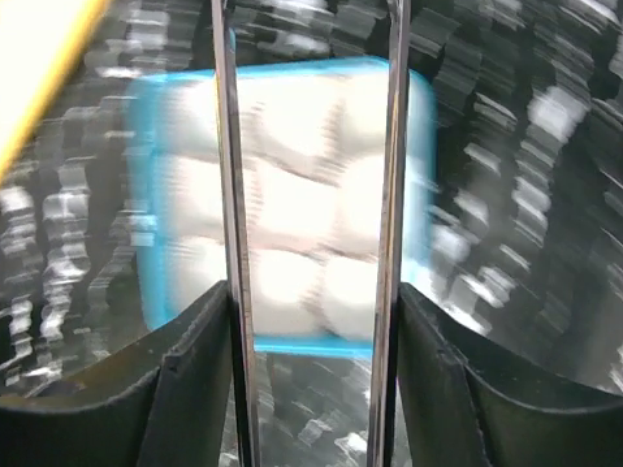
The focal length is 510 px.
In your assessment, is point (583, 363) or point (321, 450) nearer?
point (583, 363)

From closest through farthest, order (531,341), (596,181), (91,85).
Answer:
(596,181)
(531,341)
(91,85)

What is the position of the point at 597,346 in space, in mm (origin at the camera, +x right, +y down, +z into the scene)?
(198, 78, 348)

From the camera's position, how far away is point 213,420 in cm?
11.4

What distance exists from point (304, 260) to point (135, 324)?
0.564ft

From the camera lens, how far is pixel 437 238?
0.362m

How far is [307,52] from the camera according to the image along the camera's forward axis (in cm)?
36.2

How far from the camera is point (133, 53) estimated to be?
39.5 cm

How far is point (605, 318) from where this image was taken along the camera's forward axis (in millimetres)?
344

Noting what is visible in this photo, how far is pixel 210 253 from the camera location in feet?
1.272

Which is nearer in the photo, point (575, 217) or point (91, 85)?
point (575, 217)

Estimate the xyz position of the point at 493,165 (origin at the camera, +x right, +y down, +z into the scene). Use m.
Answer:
(0.124, -0.046, 0.345)

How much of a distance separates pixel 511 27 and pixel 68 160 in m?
0.355

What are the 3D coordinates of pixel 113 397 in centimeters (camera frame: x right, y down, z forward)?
(-2.6, 2.2, 6.8)

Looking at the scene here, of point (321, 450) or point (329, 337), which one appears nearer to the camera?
point (329, 337)

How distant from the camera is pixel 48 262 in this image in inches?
17.52

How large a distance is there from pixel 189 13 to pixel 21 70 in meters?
0.156

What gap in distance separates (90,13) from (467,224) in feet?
1.081

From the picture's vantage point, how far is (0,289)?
1.517ft

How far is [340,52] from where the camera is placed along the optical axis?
1.174ft

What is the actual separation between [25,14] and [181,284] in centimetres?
25.5

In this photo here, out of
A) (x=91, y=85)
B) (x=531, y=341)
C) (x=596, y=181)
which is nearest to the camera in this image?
(x=596, y=181)

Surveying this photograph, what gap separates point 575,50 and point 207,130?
0.257 m
